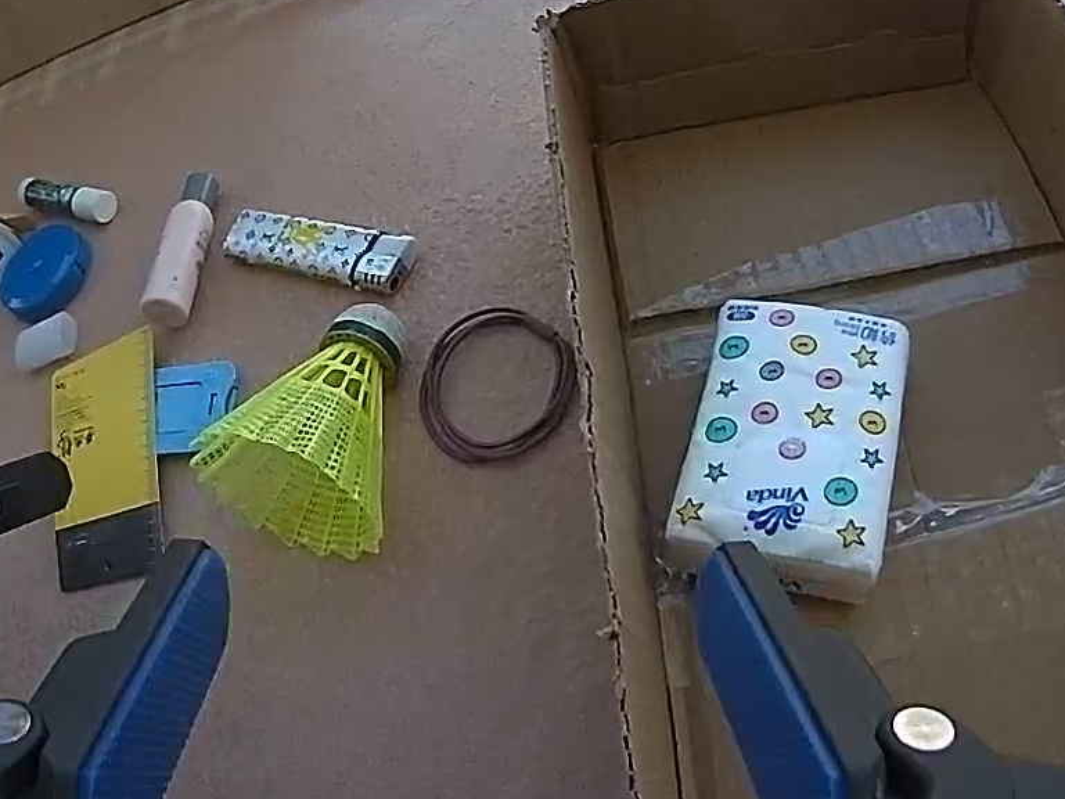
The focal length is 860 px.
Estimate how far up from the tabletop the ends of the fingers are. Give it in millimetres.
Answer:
111 millimetres.
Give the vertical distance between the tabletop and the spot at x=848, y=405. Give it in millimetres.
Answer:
35 millimetres.
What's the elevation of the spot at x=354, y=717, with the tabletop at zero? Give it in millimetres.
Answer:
0 millimetres.
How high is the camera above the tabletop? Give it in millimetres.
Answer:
234 millimetres.
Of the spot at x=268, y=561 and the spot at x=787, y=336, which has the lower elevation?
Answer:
The spot at x=268, y=561.
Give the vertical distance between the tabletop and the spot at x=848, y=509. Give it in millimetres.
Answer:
36 millimetres.
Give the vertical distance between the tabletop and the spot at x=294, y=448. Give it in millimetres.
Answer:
51 millimetres.
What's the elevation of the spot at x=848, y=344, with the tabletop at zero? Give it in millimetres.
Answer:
33 millimetres.
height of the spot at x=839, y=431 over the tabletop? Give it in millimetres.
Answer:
35 millimetres.
